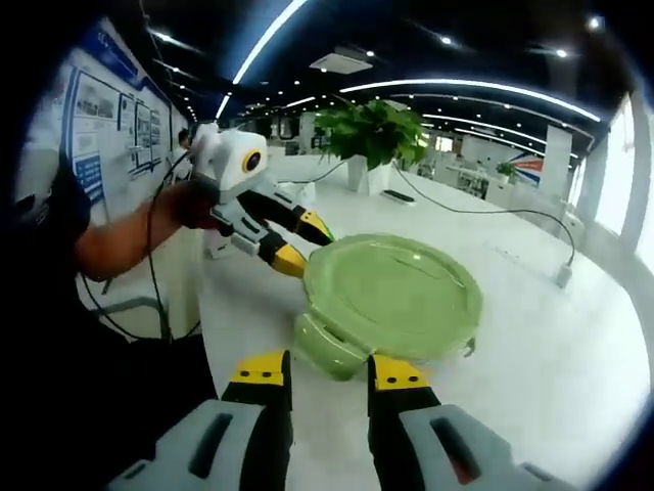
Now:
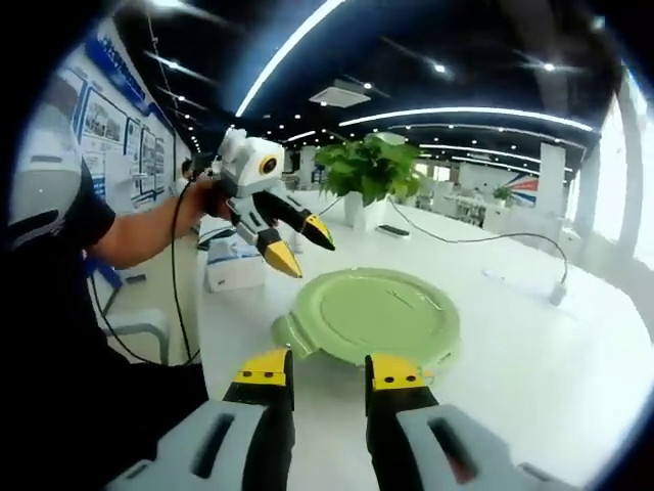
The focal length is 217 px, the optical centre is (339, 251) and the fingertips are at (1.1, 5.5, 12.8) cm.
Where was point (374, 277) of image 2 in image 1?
[389, 245]
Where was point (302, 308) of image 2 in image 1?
[312, 280]
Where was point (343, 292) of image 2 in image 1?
[359, 260]
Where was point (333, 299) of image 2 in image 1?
[347, 268]
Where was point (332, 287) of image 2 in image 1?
[347, 256]
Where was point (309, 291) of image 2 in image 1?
[320, 260]
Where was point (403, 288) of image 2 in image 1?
[420, 259]
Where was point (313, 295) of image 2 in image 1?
[324, 261]
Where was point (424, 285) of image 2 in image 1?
[443, 257]
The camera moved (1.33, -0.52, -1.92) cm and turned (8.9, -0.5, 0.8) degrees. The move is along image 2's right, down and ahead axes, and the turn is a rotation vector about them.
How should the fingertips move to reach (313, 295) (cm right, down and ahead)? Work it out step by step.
Match in image 1: (324, 261)
Lens distortion: small
Corrected for the turn = (324, 261) rotated by (-8.9, 0.5, -0.8) degrees = (326, 295)
Disparity in x = 326 - 313 = 13 px
Pixels from centre = 326 - 339 = -13 px
Depth = (focal length · move right - pixels from centre · move ahead) / disparity = (217 · 1.33 - (-13) · (-1.92)) / 13 = (288.61 - 24.96) / 13 = 263.65 / 13 = 20.3 cm
Right of the camera = (x - centre x) · depth / focal length = (313 - 339) · 20.3 / 217 = -2.4 cm
Down from the camera = (y - centre y) · depth / focal length = (295 - 251) · 20.3 / 217 = 4.1 cm
Offset = (right, down, depth) - fingertips = (-2.4, 4.1, 20.3) - (1.1, 5.5, 12.8) = (-3.5, -1.4, 7.5) cm
Would the fingertips close on that exact spot? no
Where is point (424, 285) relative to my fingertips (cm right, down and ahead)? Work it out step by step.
Match in image 1: (443, 257)
Lens distortion: too large to triangulate
Depth by eye ≈ 23.7 cm
Right of the camera ≈ 9.9 cm
Down from the camera ≈ 4.0 cm
Offset = (right, down, depth) - fingertips = (9.9, 4.0, 23.7) - (1.1, 5.5, 12.8) = (8.8, -1.5, 10.9) cm
Would the fingertips close on that exact spot? no
